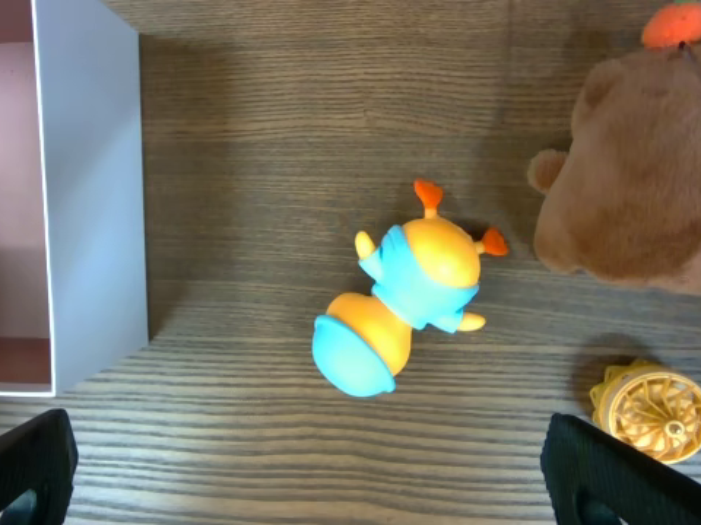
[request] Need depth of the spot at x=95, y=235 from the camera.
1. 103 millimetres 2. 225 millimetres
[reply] 2.
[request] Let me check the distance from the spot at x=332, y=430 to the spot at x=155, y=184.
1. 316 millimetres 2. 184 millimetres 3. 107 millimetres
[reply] 2.
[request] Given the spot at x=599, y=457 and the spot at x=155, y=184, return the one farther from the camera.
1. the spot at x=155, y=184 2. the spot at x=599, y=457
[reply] 1.
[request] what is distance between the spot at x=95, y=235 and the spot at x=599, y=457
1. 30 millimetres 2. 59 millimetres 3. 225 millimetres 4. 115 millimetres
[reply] 3.
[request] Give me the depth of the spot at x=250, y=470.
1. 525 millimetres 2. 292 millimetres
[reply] 2.
